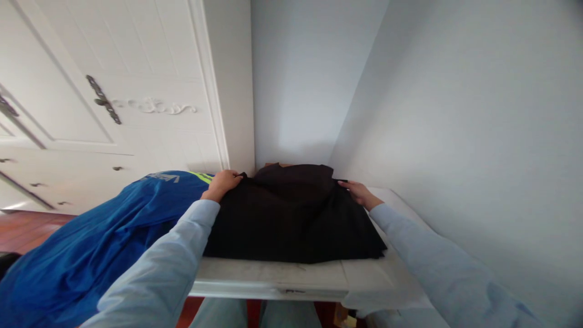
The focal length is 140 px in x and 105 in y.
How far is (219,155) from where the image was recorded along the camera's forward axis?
0.724 meters

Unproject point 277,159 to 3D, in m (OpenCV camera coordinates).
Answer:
(-0.116, -0.063, 1.397)

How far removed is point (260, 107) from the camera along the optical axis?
1.171 metres

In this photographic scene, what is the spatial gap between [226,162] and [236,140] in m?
0.528

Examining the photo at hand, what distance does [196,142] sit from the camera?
26.93 inches

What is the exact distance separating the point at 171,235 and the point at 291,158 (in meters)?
1.213

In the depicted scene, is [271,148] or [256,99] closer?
[256,99]

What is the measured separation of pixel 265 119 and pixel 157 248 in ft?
3.975

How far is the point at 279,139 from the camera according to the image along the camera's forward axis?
131.0cm

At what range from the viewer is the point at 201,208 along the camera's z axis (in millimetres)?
303

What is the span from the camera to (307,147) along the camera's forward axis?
1.358m

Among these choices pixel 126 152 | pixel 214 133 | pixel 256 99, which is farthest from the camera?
pixel 256 99

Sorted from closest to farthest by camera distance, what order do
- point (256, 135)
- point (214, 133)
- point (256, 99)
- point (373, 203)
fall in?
1. point (373, 203)
2. point (214, 133)
3. point (256, 99)
4. point (256, 135)

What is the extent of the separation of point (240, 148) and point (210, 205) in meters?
1.010

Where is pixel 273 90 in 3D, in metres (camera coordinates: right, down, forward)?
(-0.119, -0.766, 1.107)

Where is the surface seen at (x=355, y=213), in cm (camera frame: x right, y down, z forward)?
(18.5, 18.1, 39.7)

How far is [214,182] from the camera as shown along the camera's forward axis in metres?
0.385

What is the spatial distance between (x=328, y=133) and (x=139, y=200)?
130.0cm

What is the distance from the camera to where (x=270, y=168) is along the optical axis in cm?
42.1

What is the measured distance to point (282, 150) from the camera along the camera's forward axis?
136.7 centimetres

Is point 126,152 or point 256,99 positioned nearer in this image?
point 126,152

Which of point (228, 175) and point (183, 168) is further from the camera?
point (183, 168)

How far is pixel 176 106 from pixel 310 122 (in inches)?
36.96
